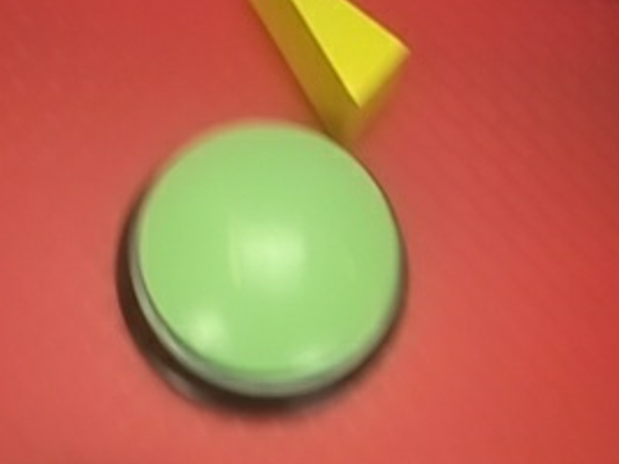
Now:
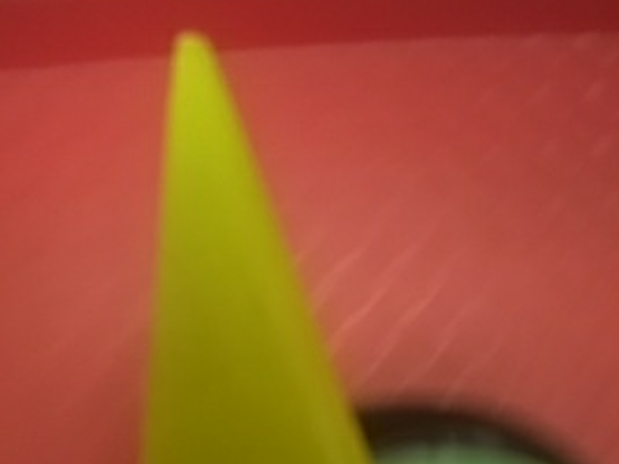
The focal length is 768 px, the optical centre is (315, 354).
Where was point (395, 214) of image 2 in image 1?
[249, 54]
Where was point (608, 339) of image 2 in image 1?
[384, 147]
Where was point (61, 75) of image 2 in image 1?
out of view
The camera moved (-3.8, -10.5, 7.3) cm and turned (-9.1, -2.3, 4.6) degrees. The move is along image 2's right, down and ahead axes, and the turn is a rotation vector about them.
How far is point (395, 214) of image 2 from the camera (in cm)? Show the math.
Match in image 1: (249, 54)
Lens distortion: small
Without the rotation = (249, 54) rotated by (9.1, 2.3, -4.6) degrees = (245, -90)
Shift in y = -90 - 214 = -304 px
Pixels from centre = -90 - 354 = -444 px
Depth = (focal length * move down - pixels from centre * move ahead) / shift = (768 * (-10.5) - (-444) * 7.3) / (-304) = (-8064 - (-3241.2)) / (-304) = -4822.8 / (-304) = 15.9 cm
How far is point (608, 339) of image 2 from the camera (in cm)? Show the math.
Match in image 1: (384, 147)
Lens distortion: small
Without the rotation = (384, 147) rotated by (9.1, 2.3, -4.6) degrees = (397, 1)
Shift in y = 1 - 339 = -338 px
Pixels from centre = 1 - 354 = -353 px
Depth = (focal length * move down - pixels from centre * move ahead) / shift = (768 * (-10.5) - (-353) * 7.3) / (-338) = (-8064 - (-2576.9)) / (-338) = -5487.1 / (-338) = 16.2 cm
